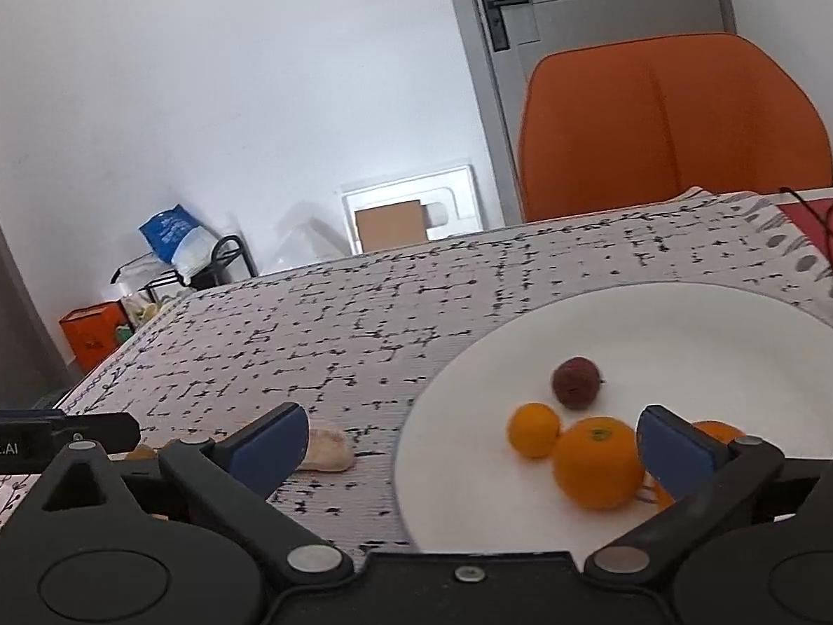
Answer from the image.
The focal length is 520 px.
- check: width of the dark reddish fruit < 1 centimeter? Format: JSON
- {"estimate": false}
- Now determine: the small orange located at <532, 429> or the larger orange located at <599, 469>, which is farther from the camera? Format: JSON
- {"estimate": "small orange"}
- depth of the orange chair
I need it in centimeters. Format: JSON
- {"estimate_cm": 70}
